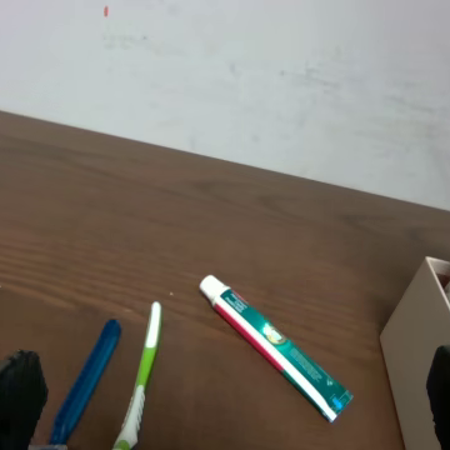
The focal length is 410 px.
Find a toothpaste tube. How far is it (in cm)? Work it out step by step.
Location: (321, 389)
Edge pixels: (206, 276), (341, 408)
Size in pixels = √((341 − 206)² + (408 − 276)²) = 189 px
Real size ≈ 14.4 cm
Distance from the camera = focal length × real size / size in pixels = 410 × 14.4 / 189 = 31.2 cm
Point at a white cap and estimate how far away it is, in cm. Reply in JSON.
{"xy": [214, 288], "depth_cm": 34.0}
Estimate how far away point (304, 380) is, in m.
0.288
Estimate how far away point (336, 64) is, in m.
0.528
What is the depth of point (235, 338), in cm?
32.4
